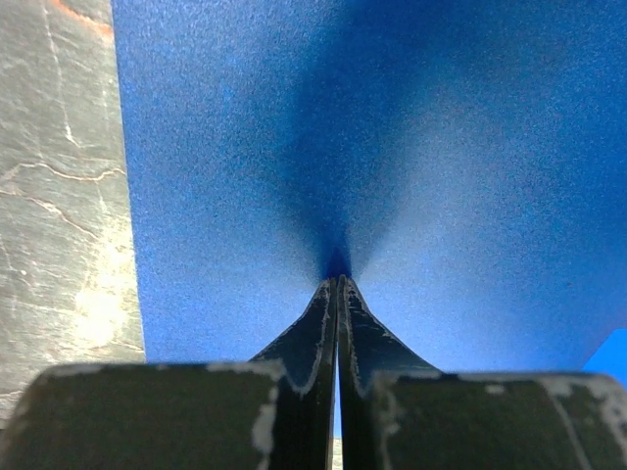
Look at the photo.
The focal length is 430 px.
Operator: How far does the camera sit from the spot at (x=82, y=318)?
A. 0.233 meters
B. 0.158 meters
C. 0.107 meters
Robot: B
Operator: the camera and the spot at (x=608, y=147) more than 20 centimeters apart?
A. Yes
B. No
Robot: B
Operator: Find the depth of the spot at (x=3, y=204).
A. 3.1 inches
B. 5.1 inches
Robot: B
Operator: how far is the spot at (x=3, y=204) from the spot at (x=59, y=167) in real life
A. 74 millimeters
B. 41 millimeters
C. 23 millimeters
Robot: C
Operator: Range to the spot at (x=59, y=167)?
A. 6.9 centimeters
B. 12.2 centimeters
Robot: B
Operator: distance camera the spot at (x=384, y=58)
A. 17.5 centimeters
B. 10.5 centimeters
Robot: B
